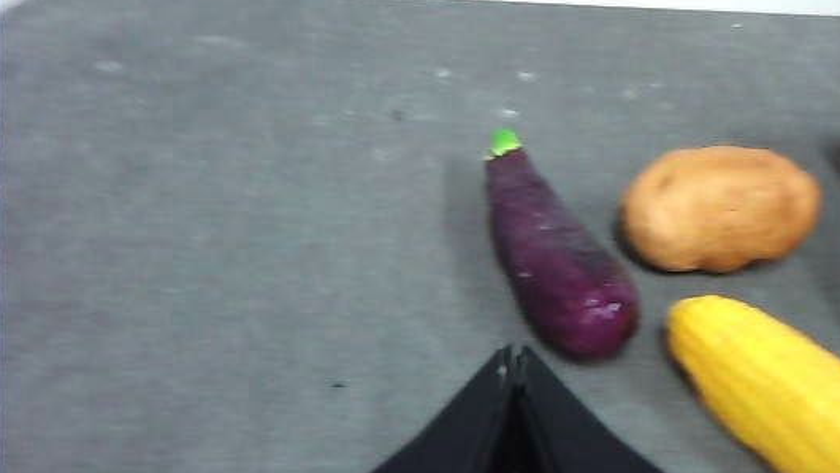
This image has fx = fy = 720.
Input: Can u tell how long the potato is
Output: 3.6 inches or so.
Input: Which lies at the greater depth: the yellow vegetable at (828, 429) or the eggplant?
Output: It would be the eggplant.
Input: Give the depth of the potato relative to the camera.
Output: It's about 13.0 inches away.
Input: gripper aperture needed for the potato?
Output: It's about 2.4 inches across.
